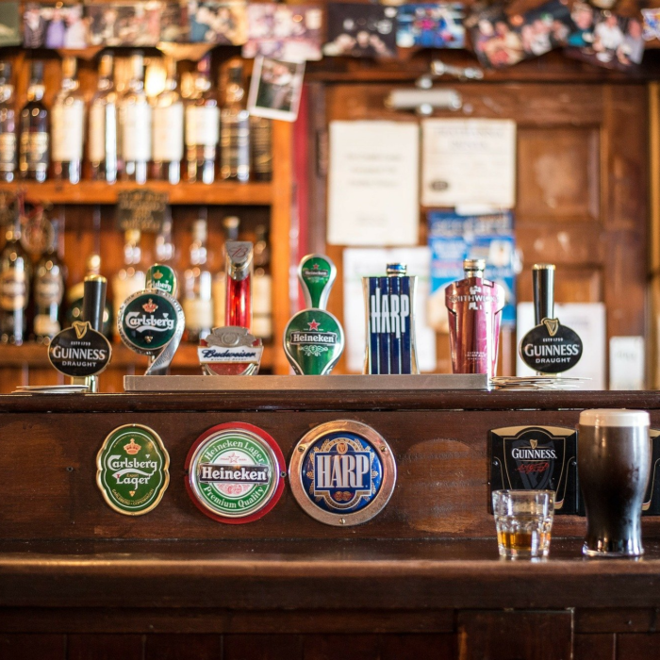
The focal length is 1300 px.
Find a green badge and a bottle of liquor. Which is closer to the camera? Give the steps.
Green badge: at (235, 472), depth ≈ 177.9 cm
Bottle of liquor: at (136, 124), depth ≈ 291.1 cm
Compare the depths: 177.9 < 291.1
Closer: green badge
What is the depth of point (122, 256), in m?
3.07
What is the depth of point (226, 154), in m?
2.94
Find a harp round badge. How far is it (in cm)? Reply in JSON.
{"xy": [342, 472], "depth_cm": 178.1}
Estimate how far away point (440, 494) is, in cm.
178.0
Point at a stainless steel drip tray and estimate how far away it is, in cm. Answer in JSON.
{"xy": [302, 382], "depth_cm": 181.6}
